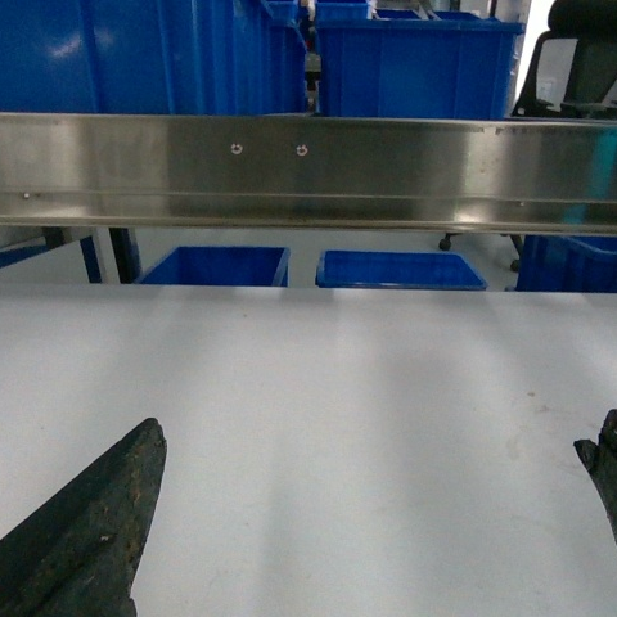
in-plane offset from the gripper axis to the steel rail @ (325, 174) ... left by 1.6 centimeters, down by 5.2 centimeters
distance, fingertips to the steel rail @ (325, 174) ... 39.5 centimeters
